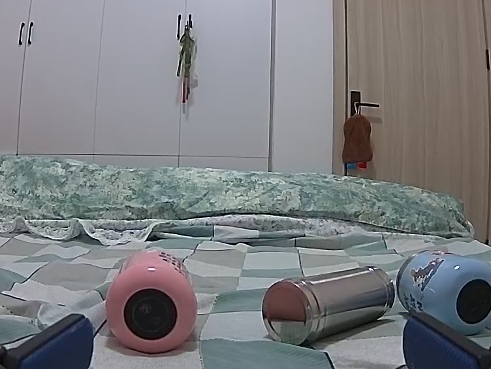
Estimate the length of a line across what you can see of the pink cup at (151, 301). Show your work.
Real size ≈ 7.8 cm
Edge pixels: (106, 305), (195, 298)
Size in the image = √((195 − 106)² + (305 − 298)²) = 89 px
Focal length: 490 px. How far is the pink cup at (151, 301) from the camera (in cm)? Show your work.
Distance = focal length × real size ÷ size in the image = 490 × 7.8 ÷ 89 = 42.9 cm
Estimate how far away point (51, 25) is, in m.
2.27
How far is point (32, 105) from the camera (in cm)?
227.9
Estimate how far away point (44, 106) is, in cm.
228.1
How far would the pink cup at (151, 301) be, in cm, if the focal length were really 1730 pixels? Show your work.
Distance = focal length × real size ÷ size in the image = 1730 × 7.8 ÷ 89 = 151.6 cm
